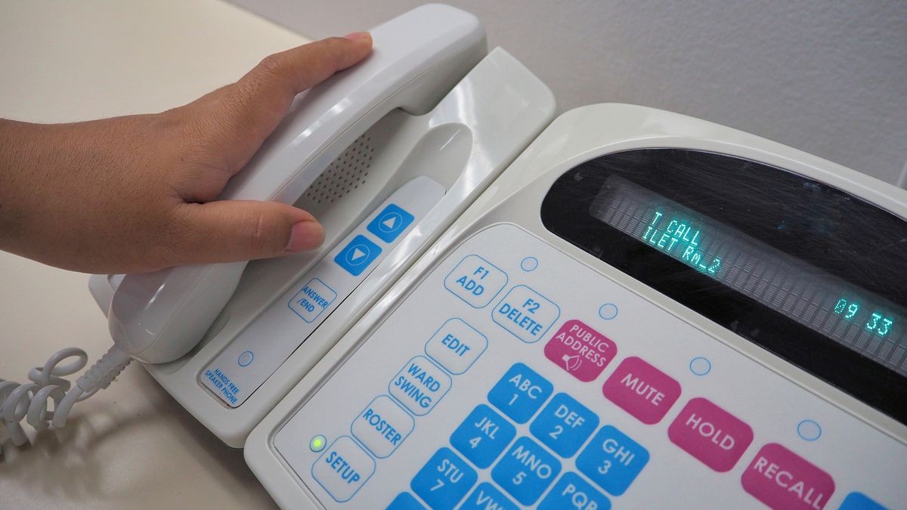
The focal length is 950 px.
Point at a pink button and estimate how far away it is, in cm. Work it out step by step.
Location: (710, 434)
Edge pixels: (676, 418), (743, 451)
Apparent span = √((743 - 676)² + (451 - 418)²) = 75 px
True span ≈ 2.4 cm
Distance = focal length × true span / apparent span = 950 × 2.4 / 75 = 30.4 cm
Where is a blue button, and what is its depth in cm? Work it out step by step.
Location: (612, 460)
Edge pixels: (576, 459), (647, 462)
Apparent span = √((647 - 576)² + (462 - 459)²) = 71 px
True span ≈ 2.4 cm
Distance = focal length × true span / apparent span = 950 × 2.4 / 71 = 32.1 cm
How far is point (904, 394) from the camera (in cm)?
30.4
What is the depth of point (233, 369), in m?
0.379
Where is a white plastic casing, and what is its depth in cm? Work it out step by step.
Location: (396, 161)
Edge pixels: (182, 404), (530, 73)
Apparent span = √((530 - 182)² + (404 - 73)²) = 480 px
True span ≈ 20.3 cm
Distance = focal length × true span / apparent span = 950 × 20.3 / 480 = 40.2 cm
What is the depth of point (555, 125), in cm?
39.9
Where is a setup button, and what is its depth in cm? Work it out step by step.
Location: (343, 468)
Edge pixels: (328, 493), (357, 445)
Apparent span = √((357 - 328)² + (493 - 445)²) = 56 px
True span ≈ 2.0 cm
Distance = focal length × true span / apparent span = 950 × 2.0 / 56 = 33.9 cm
